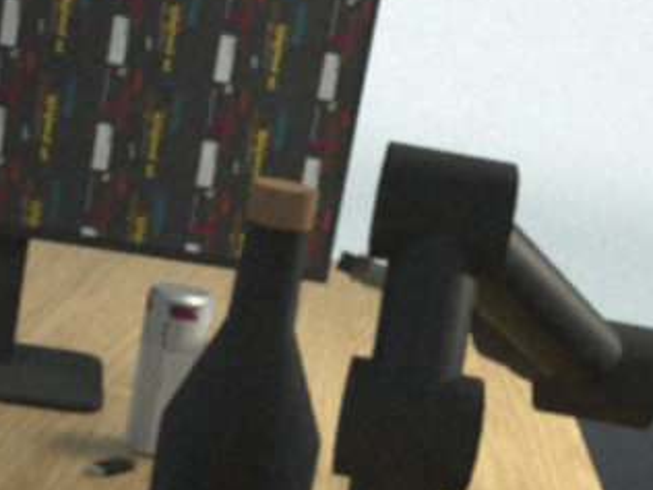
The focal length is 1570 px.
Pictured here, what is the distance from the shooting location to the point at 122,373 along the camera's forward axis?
1463 millimetres

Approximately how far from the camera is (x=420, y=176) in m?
0.979

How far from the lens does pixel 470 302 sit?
987mm

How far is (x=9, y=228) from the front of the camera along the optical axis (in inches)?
53.30

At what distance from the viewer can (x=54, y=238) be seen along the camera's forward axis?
1.361 meters

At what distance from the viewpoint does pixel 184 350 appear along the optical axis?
122.1 centimetres

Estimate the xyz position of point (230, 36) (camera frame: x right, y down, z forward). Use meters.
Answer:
(-0.082, -0.177, 1.349)

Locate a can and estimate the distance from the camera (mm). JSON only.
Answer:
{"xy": [166, 356], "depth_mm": 1220}

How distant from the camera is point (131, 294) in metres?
1.790

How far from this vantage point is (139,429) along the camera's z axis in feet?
4.048
